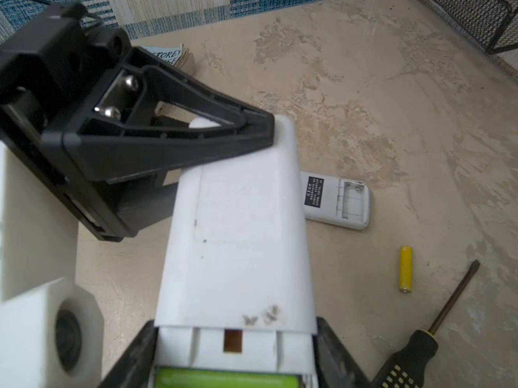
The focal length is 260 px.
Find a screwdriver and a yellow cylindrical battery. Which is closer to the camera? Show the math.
Screwdriver: pixel (399, 379), depth ≈ 20.3 cm
Yellow cylindrical battery: pixel (406, 264), depth ≈ 26.0 cm
Comparison: 20.3 < 26.0
Closer: screwdriver
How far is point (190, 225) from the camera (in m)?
0.100
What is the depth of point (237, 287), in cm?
8.7
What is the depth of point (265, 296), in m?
0.085
